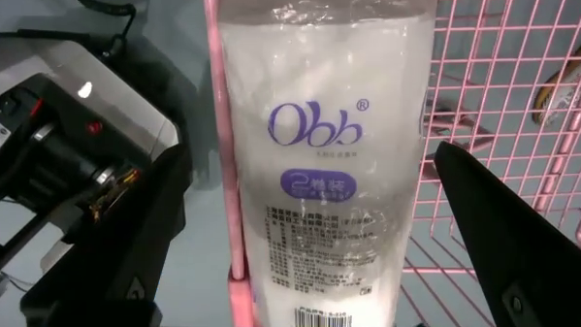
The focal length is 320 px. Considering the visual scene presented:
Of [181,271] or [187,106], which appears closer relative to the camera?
[187,106]

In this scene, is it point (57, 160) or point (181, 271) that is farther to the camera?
point (181, 271)

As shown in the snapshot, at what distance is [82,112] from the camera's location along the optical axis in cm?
59.9

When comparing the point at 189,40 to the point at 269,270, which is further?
the point at 189,40

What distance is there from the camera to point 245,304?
18.2 cm

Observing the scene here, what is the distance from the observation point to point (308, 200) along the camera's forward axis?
0.117 m

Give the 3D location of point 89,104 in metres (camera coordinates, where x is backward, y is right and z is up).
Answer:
(-0.590, -0.376, 0.111)

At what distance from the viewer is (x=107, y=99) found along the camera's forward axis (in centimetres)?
58.4

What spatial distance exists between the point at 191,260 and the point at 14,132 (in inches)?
22.02

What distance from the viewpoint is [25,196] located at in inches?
25.12

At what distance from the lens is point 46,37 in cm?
53.8

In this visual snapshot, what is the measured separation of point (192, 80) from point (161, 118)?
149 millimetres

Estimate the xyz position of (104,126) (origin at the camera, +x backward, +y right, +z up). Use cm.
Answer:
(-61.1, -36.0, 7.1)

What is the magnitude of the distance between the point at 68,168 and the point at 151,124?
0.819 ft

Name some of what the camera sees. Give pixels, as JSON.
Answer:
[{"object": "white pack", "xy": [327, 164]}]

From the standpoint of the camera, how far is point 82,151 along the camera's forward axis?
657mm

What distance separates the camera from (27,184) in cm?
64.7

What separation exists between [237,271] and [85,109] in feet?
1.892
